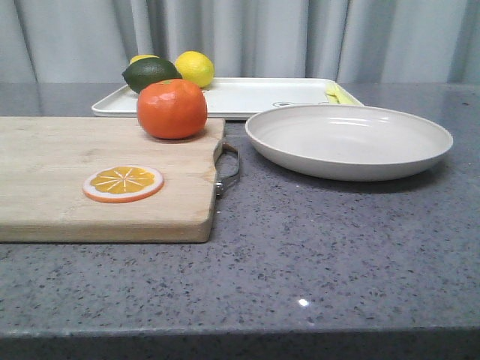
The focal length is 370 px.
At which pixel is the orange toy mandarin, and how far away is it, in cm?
(169, 108), 34.3 cm
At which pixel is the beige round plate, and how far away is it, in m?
(394, 140), 0.406 m
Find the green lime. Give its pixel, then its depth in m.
(141, 73), 0.575 m
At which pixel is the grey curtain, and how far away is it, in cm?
(42, 41), 74.1 cm
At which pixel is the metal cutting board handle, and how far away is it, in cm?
(223, 147), 38.0 cm
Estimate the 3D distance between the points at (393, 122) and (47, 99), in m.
0.689
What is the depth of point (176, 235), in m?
0.233
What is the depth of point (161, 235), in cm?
23.2
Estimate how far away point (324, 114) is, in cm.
46.0
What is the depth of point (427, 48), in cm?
76.1
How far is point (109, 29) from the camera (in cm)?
71.4
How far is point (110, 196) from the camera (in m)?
0.250
